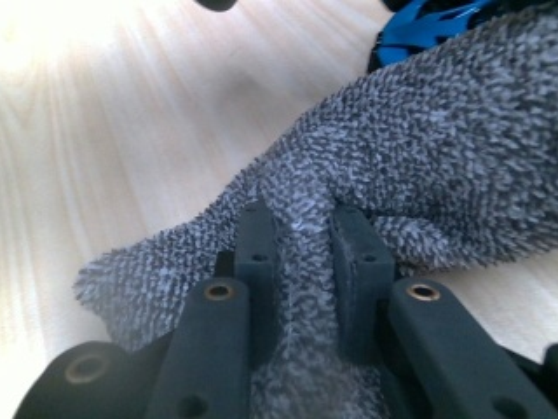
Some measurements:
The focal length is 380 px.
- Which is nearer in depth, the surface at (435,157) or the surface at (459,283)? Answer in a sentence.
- Between the surface at (459,283) and the surface at (435,157), the nearer to the camera turns out to be the surface at (435,157).
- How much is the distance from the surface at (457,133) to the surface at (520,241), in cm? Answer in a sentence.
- From the surface at (457,133) to the surface at (520,241) it is 3 cm.
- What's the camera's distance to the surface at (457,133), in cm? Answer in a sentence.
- The camera depth at the surface at (457,133) is 8 cm.
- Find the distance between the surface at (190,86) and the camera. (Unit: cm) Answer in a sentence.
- In camera coordinates, the surface at (190,86) has a depth of 17 cm.
